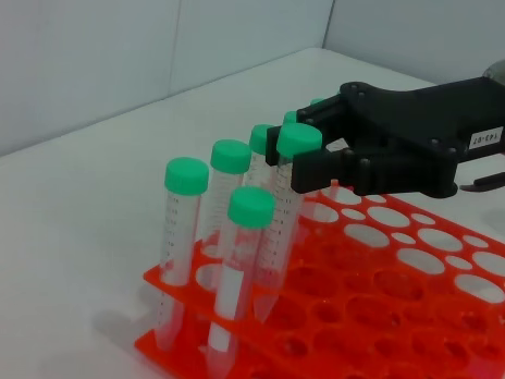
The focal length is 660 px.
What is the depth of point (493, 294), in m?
0.438
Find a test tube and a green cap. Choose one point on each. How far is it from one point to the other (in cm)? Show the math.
Test tube: pixel (250, 210), depth ≈ 28.8 cm
Green cap: pixel (185, 172), depth ≈ 30.3 cm
Gap across the image ≈ 3.4 cm
Depth gap = 30.3 − 28.8 = 1.5 cm
Straight-line distance = √(gap across the image² + depth gap²) = √(3.4² + 1.5²) = 3.7 cm
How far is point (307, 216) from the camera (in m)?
0.434
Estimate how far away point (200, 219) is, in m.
0.360
